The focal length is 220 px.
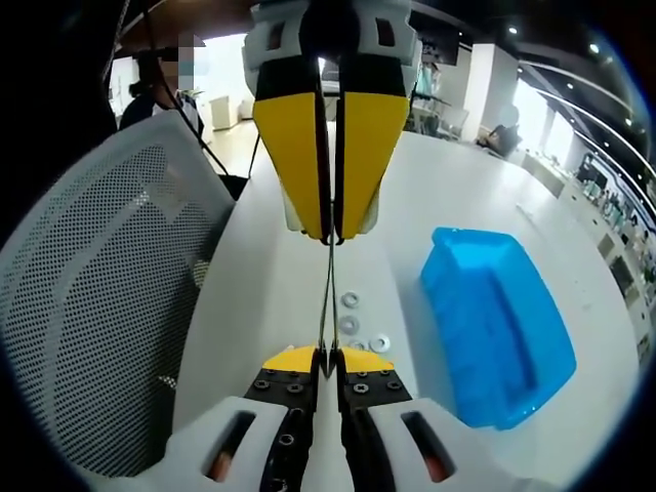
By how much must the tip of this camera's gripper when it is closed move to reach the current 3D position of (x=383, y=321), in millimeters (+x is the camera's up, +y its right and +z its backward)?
(5, 39, -40)

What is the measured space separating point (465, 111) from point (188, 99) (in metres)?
3.646

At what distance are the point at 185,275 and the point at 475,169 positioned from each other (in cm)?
67.3

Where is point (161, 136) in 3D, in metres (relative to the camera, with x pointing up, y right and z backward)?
(0.122, -0.181, -0.155)

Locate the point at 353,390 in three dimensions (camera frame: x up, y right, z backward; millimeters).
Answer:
(-55, 9, -72)

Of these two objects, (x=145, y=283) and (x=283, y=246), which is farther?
(x=283, y=246)

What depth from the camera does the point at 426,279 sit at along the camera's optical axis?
0.186 meters

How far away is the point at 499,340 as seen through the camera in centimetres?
14.5

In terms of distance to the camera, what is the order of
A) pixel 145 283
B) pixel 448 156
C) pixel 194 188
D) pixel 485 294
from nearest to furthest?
pixel 145 283 → pixel 485 294 → pixel 194 188 → pixel 448 156

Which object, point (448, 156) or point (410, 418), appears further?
point (448, 156)

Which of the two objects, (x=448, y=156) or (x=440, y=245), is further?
(x=448, y=156)

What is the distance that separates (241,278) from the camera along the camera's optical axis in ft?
0.604

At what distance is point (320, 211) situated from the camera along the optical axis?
0.209 feet

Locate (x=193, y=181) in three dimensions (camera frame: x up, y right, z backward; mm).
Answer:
(80, -159, -206)

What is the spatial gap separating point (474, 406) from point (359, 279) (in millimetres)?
146

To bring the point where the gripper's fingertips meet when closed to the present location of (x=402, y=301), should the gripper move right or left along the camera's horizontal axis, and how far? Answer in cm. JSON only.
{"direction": "right", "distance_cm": 5.9}

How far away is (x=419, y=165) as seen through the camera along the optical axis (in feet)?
1.376

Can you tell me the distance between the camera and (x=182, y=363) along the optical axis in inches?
4.71

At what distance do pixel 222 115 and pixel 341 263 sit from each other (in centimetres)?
409.7

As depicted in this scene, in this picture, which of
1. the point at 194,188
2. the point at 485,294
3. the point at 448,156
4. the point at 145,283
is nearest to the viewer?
the point at 145,283

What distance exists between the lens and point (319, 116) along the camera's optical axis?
5.8 centimetres

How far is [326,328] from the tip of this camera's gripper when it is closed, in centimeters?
3.3

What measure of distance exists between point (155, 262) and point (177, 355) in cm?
8.8

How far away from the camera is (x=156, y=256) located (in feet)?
0.505

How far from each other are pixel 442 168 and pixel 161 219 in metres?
0.525

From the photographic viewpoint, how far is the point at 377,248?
0.224 metres

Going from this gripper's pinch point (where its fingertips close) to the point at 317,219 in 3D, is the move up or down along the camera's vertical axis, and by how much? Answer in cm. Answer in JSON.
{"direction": "up", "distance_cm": 7.1}
